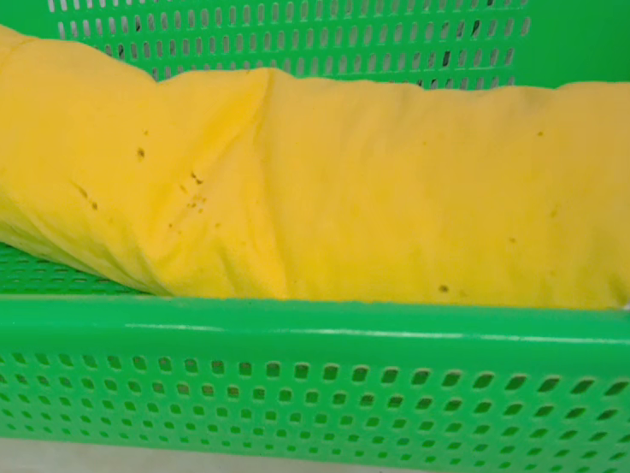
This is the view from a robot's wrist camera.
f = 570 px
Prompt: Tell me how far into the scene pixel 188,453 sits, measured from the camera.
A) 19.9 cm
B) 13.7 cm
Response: A

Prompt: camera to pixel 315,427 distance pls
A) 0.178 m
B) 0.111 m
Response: A

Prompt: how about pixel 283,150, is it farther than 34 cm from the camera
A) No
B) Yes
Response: A

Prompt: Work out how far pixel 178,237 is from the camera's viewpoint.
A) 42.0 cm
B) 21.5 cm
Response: B

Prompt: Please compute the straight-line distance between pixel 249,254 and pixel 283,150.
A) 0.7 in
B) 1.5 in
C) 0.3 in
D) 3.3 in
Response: B

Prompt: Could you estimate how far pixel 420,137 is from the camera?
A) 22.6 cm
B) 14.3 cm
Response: A

